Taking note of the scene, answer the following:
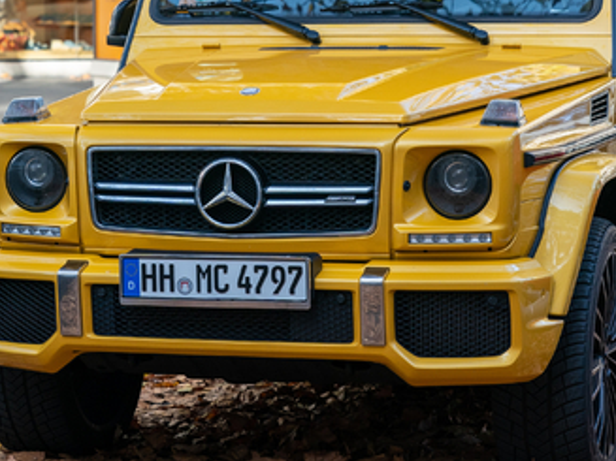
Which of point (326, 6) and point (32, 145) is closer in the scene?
point (32, 145)

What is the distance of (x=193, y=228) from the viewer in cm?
469

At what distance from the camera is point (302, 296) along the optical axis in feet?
14.8

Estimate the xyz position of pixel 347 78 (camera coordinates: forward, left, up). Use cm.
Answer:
(487, -12, 46)

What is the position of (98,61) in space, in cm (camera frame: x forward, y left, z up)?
(2299, 297, 241)

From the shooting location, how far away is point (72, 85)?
2518 cm

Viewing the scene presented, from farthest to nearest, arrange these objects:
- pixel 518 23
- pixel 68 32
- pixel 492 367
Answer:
pixel 68 32 > pixel 518 23 > pixel 492 367

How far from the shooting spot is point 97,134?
4730mm

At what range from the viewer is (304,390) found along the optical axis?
6542mm

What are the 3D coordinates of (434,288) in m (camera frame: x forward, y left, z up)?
(4.45, -0.35, -0.16)

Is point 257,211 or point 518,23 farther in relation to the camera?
point 518,23

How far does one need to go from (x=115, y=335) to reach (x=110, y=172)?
48 cm

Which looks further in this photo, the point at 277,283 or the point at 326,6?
the point at 326,6

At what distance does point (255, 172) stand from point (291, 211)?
15 centimetres

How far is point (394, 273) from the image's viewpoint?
4.47 m

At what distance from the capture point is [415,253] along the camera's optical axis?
4.55 m

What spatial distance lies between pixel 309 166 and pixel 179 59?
1.17 m

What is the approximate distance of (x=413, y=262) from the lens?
14.9ft

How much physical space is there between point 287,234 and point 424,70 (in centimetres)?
78

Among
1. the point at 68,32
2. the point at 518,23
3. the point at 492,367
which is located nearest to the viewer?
the point at 492,367

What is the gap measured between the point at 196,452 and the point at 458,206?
1.57m

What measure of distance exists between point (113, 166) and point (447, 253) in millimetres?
1015

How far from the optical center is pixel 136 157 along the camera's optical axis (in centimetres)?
472
